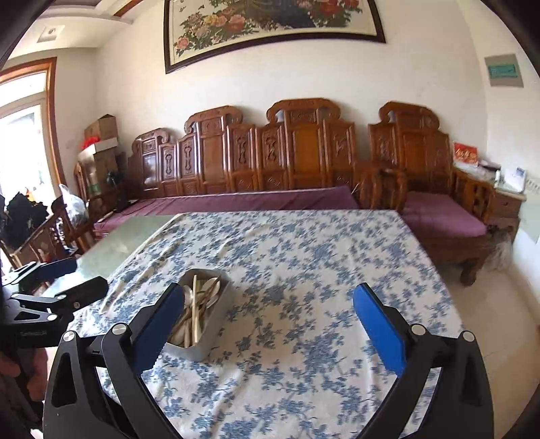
What's the camera depth reading for the spot at (106,192) in centimetres? Roughly is fine.
=> roughly 150 centimeters
What's the camera depth reading for the spot at (219,215) in centimetres? Roughly is fine.
=> roughly 87 centimeters
What's the camera depth reading for the spot at (247,205) in centimetres? Roughly is fine.
=> roughly 126 centimeters
